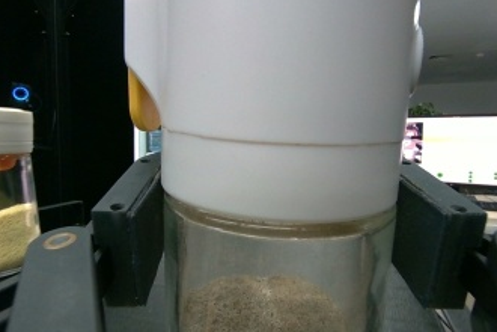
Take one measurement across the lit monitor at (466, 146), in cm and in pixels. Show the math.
True span: about 36.1 cm
Edges: (466, 116), (466, 183)
Apparent span = 183 - 116 = 67 px
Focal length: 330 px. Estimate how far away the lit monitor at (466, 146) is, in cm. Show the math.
Depth = focal length * true span / apparent span = 330 * 36.1 / 67 = 177.8 cm
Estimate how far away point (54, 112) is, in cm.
127.1
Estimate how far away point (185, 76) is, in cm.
6.2
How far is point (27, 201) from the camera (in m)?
0.25
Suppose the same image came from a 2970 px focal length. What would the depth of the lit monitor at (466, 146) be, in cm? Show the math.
Depth = focal length * true span / apparent span = 2970 * 36.1 / 67 = 1600.3 cm
